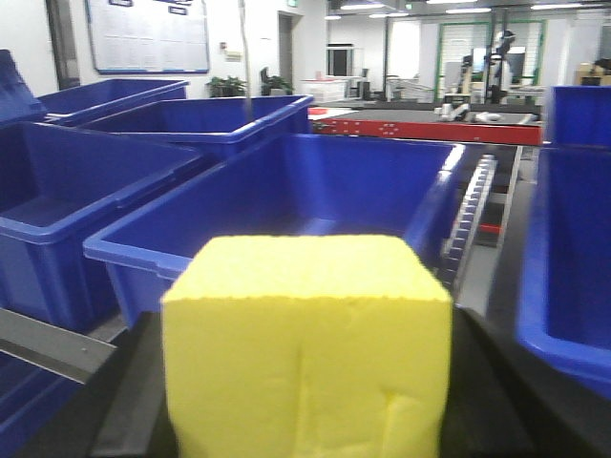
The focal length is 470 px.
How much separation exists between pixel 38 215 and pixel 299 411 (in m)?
1.02

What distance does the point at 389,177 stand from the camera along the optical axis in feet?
2.90

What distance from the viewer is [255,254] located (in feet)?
0.31

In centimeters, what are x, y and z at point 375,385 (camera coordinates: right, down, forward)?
(1.2, 3.0, 8.3)

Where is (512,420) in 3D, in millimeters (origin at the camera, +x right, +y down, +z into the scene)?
(34, 34, 79)

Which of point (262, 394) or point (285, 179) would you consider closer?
point (262, 394)

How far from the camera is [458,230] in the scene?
0.81 m

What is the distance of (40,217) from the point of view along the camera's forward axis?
3.099 feet

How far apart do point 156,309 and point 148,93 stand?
1.06 metres

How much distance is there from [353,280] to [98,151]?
982mm

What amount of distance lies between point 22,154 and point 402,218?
2.757 feet

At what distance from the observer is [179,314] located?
0.255ft

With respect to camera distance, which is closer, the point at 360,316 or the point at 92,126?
the point at 360,316

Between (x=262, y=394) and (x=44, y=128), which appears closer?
(x=262, y=394)

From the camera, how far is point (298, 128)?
1178 mm

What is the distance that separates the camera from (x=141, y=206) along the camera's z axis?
0.62 metres

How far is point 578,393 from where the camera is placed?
0.08m

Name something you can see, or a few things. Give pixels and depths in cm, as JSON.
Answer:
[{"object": "open bin", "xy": [325, 186], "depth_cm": 97.5}, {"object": "yellow foam block", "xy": [305, 325], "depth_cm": 7.8}]
